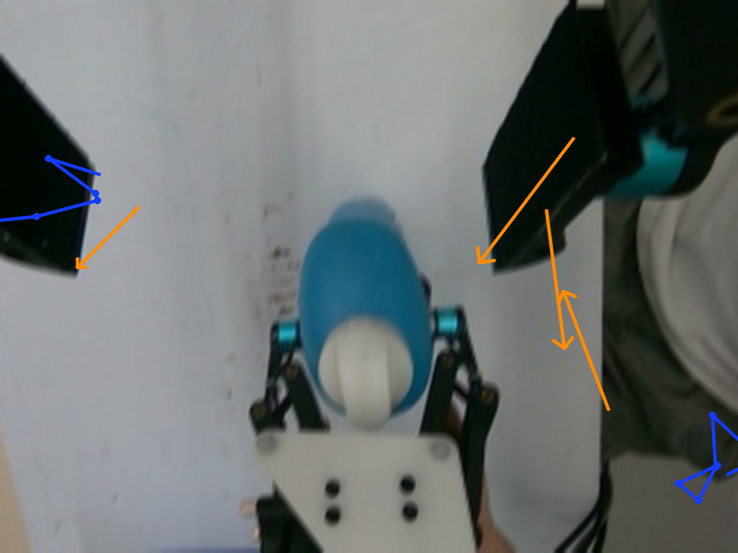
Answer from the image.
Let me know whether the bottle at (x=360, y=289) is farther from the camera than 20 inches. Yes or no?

No.

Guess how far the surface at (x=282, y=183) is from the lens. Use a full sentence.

The distance between the lens and the surface at (x=282, y=183) is 14.6 inches.

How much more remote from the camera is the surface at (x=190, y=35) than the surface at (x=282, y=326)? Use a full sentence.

Taking the surface at (x=282, y=326) as the reference, the surface at (x=190, y=35) is farther away by 3.9 inches.

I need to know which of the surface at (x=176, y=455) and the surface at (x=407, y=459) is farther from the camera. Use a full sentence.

Between the surface at (x=176, y=455) and the surface at (x=407, y=459), the object deeper in the scene is the surface at (x=176, y=455).

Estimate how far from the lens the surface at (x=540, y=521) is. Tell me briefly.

The depth of the surface at (x=540, y=521) is 16.7 inches.

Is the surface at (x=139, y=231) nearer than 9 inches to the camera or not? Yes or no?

No.

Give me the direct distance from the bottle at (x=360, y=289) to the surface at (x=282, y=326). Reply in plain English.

Straight-line distance, the bottle at (x=360, y=289) to the surface at (x=282, y=326): 2.5 inches.

